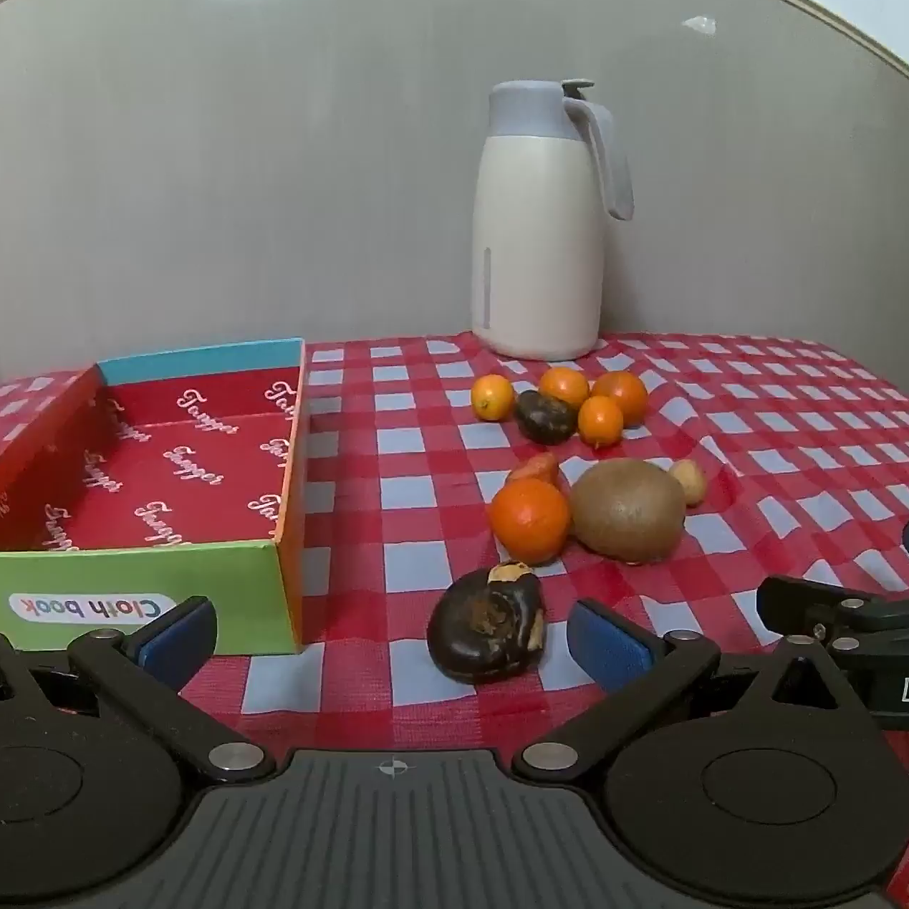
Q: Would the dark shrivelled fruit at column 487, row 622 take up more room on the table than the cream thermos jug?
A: no
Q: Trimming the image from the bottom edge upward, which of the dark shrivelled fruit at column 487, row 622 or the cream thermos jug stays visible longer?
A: the cream thermos jug
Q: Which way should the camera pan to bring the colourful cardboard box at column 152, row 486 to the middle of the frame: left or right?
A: left
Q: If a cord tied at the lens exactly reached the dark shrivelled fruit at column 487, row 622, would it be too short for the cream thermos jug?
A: yes
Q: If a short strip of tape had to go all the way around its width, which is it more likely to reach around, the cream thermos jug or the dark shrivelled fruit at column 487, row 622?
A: the dark shrivelled fruit
